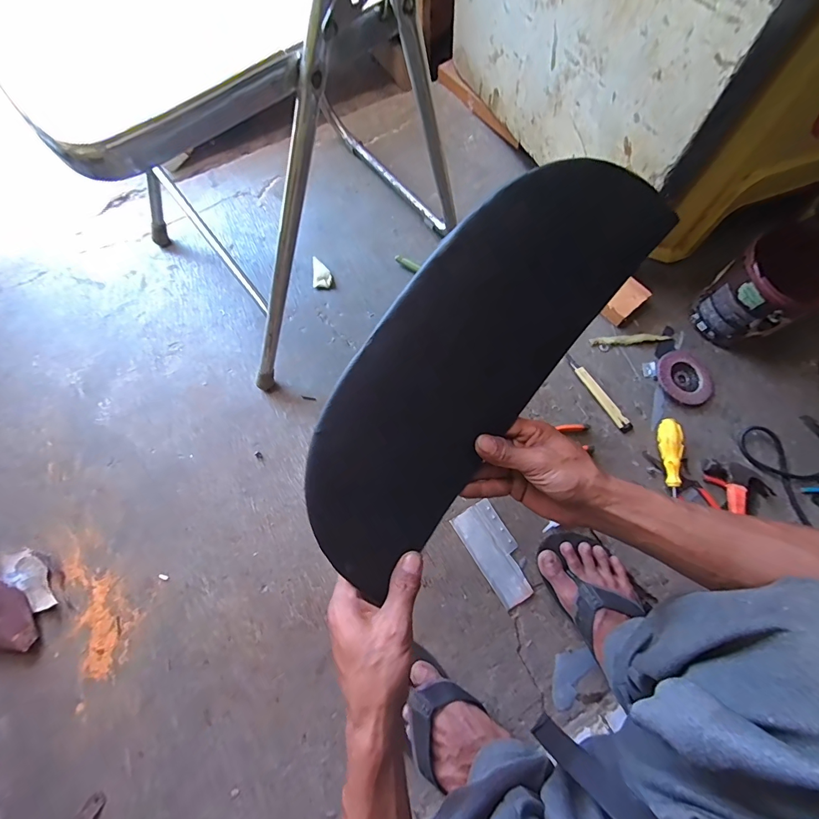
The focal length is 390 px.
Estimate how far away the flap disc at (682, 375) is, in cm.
67.8
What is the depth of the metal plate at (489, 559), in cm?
60.7
